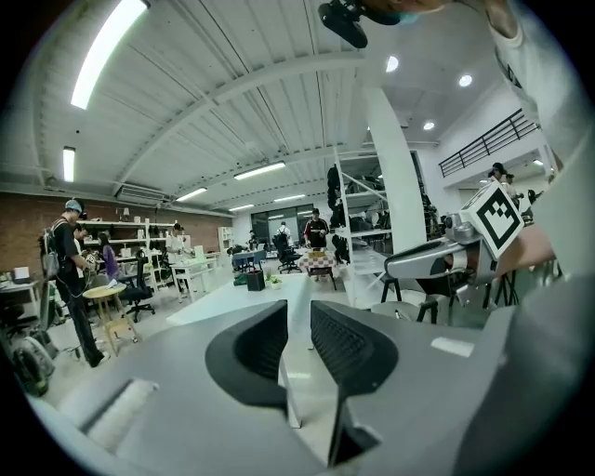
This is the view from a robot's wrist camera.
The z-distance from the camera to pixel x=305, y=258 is two hundred forty-three centimetres.
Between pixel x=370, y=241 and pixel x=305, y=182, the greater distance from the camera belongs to pixel x=305, y=182.
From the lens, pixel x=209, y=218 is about four hundred seventy-nine centimetres away.
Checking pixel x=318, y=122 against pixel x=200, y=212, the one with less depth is pixel x=318, y=122.
